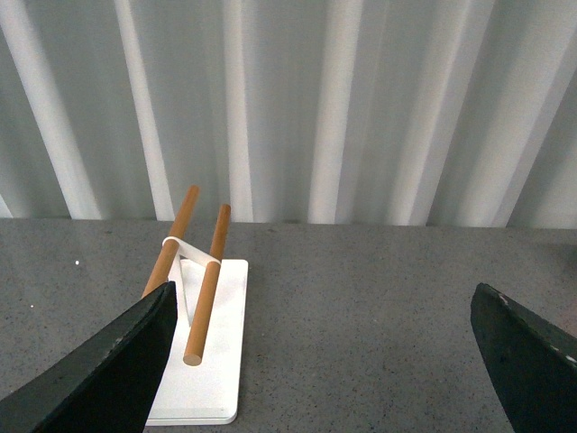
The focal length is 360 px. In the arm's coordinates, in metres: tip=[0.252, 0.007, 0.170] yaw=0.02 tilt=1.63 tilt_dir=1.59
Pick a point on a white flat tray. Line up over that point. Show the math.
White flat tray: at (213, 379)
Where the gripper would land: below the image
Offset right in the image ≈ -0.082 m
Offset up in the image ≈ 0.190 m
Image right, in the arm's axes = (cos(yaw), sin(yaw)) = (cos(0.02), sin(0.02)) = (1.000, 0.020)
Image up, in the arm's axes = (-sin(yaw), cos(yaw)) = (-0.020, 1.000)
Move = offset right × image right + offset up × image up = -0.082 × (1.000, 0.020) + 0.190 × (-0.020, 1.000) = (-0.086, 0.188) m
Goal = tip + move = (0.252, 0.007) + (-0.086, 0.188) = (0.166, 0.195) m
Length of the move = √((-0.086)² + 0.188²) = 0.207 m
Lined up to begin with (within 0.02 m)? 0.207 ≥ 0.02, so no
